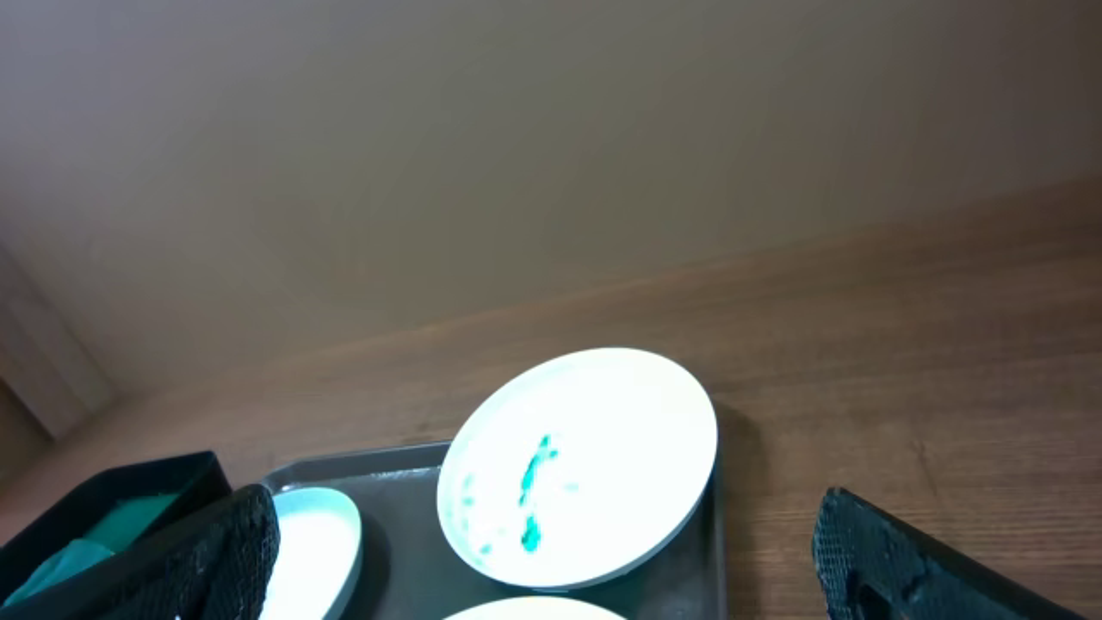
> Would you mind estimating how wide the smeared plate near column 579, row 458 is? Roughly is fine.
Approximately 18cm
